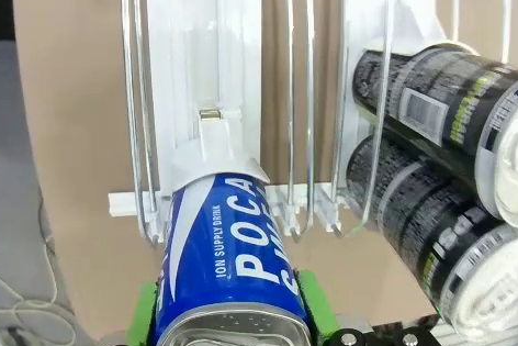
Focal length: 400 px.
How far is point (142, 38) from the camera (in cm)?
22.3
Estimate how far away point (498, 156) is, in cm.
10.4
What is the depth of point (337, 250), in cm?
29.0
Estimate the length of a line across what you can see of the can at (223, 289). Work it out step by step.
True span: about 4.4 cm
Edge pixels: (158, 289), (299, 289)
Span in pixels = 299 - 158 = 141 px
